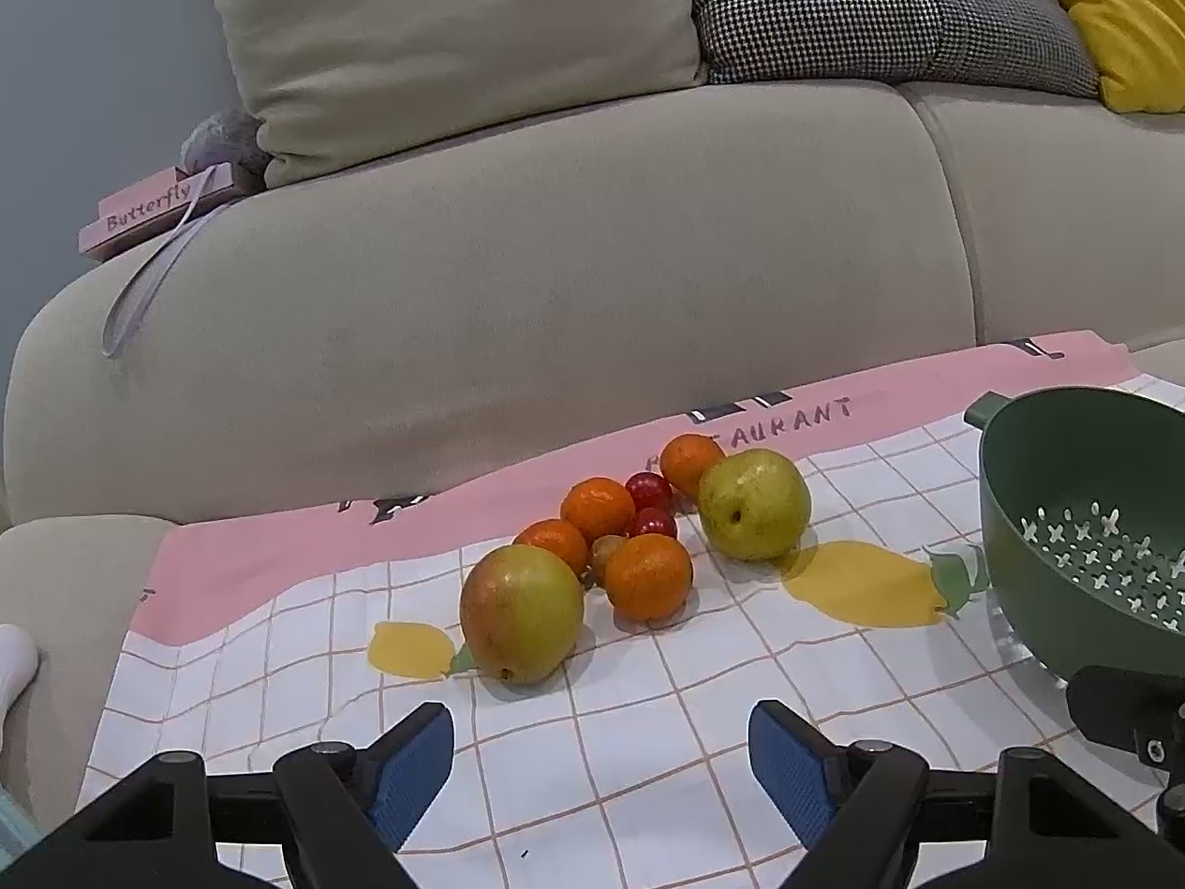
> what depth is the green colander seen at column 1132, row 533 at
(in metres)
Close to 0.336 metres.
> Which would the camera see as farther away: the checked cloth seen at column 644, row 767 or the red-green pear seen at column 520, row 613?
The red-green pear is further.
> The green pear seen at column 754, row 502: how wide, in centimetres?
Something like 6.1 centimetres.
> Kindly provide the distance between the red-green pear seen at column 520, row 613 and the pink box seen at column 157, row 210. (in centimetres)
Just about 56.2 centimetres.
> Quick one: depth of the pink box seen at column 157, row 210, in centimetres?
Roughly 51.9 centimetres from the viewpoint.
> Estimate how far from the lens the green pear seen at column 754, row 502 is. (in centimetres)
About 35.7 centimetres from the camera.
